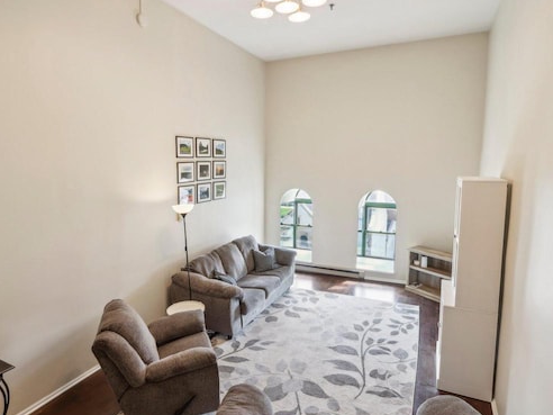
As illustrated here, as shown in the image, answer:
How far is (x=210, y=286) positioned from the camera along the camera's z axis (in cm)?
430

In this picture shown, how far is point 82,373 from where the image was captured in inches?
137

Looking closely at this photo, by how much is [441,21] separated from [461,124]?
5.34ft

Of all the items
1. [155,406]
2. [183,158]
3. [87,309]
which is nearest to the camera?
[155,406]

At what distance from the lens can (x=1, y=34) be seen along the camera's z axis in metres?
2.63

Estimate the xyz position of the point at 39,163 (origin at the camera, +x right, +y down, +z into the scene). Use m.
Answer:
(-2.06, -0.38, 2.94)

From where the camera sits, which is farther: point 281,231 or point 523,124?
point 281,231

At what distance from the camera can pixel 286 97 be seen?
6.90m

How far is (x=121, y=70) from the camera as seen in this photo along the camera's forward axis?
3.71 meters

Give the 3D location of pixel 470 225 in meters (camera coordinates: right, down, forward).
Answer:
(1.78, 0.16, 3.25)

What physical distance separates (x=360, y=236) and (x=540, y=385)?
4812mm

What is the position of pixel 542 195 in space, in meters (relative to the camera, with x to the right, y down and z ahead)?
(1.67, -0.08, 2.23)

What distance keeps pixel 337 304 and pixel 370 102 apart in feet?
11.7

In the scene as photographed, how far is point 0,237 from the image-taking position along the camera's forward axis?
2.70 m

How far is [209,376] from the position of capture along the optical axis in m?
2.82

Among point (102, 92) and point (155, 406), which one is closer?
point (155, 406)

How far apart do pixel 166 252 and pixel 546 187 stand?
396 centimetres

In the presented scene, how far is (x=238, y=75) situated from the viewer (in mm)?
6071

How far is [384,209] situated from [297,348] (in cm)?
343

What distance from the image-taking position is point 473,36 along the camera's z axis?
218 inches

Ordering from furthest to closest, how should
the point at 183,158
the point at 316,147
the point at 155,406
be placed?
1. the point at 316,147
2. the point at 183,158
3. the point at 155,406

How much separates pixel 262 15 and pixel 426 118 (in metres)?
3.75

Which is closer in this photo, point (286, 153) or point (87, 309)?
point (87, 309)
